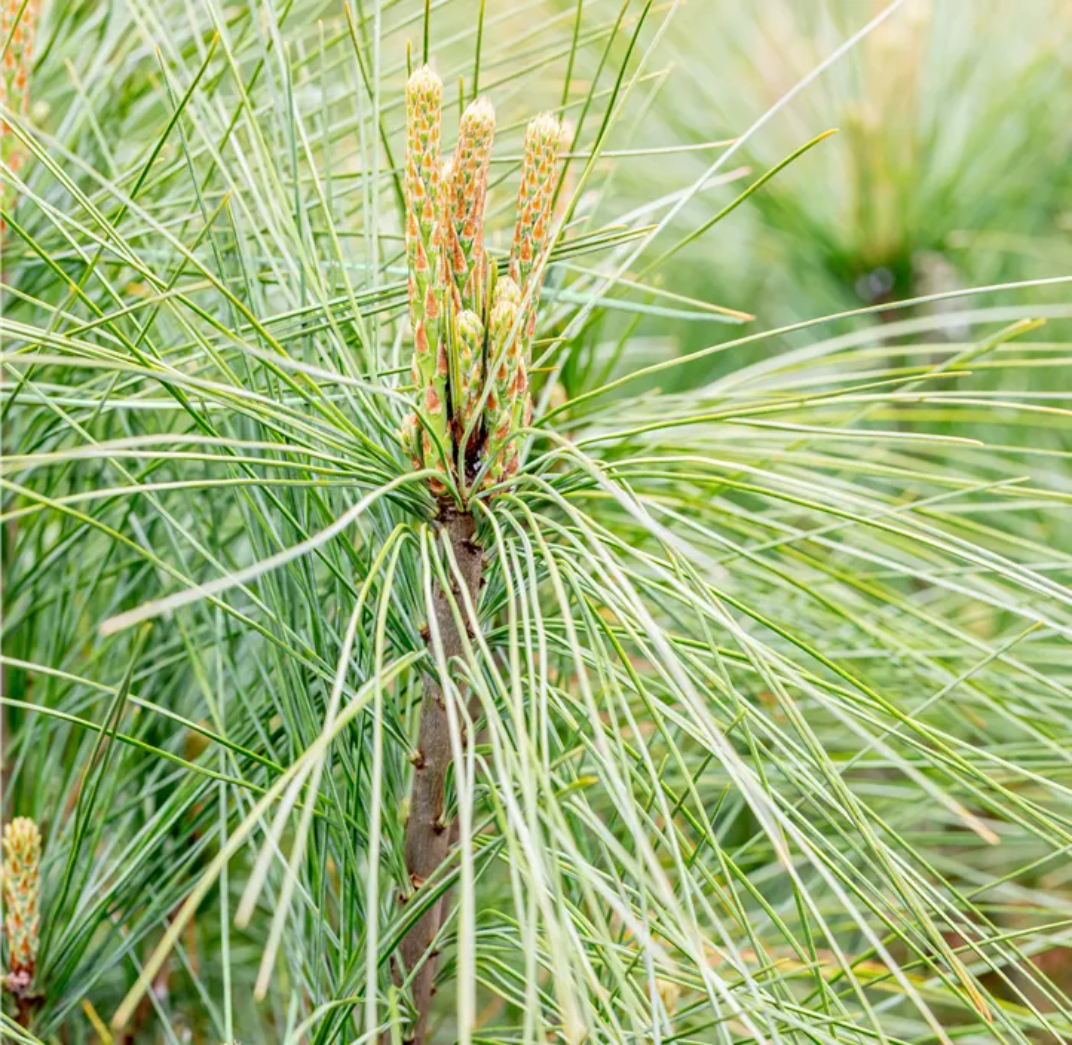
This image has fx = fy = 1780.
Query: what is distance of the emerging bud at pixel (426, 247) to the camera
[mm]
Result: 461 mm
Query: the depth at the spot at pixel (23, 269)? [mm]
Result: 609 mm
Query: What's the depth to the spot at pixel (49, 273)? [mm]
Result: 614 mm
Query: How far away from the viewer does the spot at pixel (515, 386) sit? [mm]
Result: 471 mm
